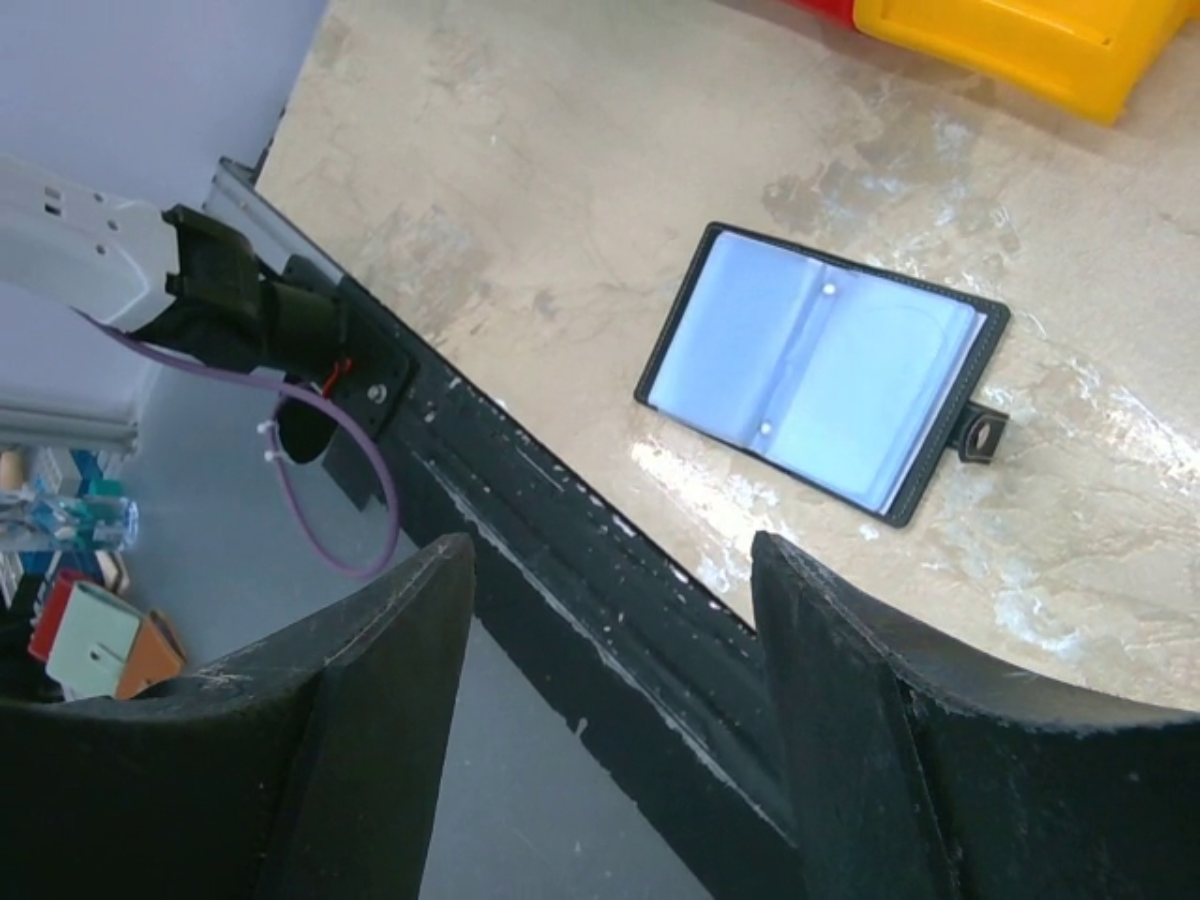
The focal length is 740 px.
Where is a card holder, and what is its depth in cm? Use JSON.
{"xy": [818, 368], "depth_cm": 34.4}
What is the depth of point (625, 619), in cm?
39.7
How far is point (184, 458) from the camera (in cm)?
70.1
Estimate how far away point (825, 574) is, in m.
0.119
